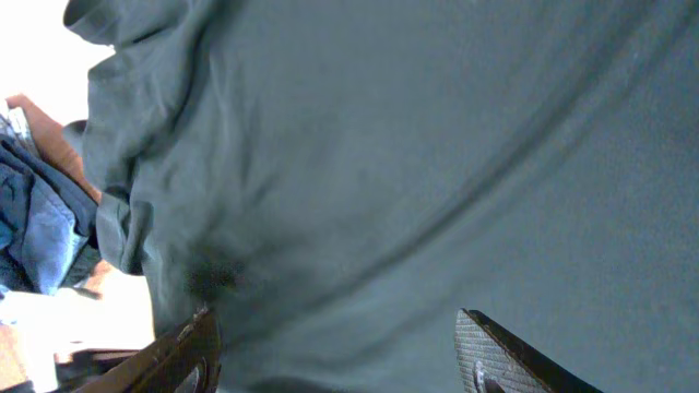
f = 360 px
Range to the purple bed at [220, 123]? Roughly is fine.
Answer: I can't see the purple bed here.
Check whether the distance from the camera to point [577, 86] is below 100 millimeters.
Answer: No.
